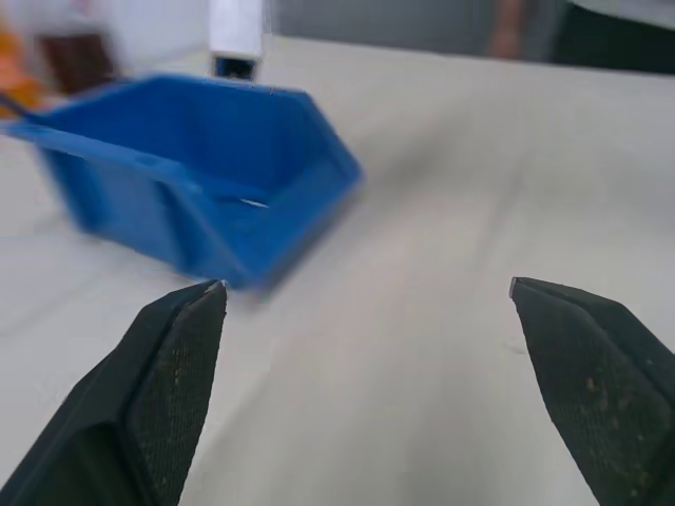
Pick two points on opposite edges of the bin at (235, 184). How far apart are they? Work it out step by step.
True size ≈ 17.2 cm
Endpoints: (43, 157), (344, 200)
Size in the image = √((344 − 43)² + (200 − 157)²) = 304 px
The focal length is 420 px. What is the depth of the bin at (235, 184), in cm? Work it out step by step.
Distance = focal length × true size / size in the image = 420 × 17.2 / 304 = 23.8 cm
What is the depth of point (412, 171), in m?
0.341
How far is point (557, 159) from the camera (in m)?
0.359
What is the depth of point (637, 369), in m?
0.062
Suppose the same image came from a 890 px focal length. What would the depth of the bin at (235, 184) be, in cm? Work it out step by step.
Distance = focal length × true size / size in the image = 890 × 17.2 / 304 = 50.4 cm
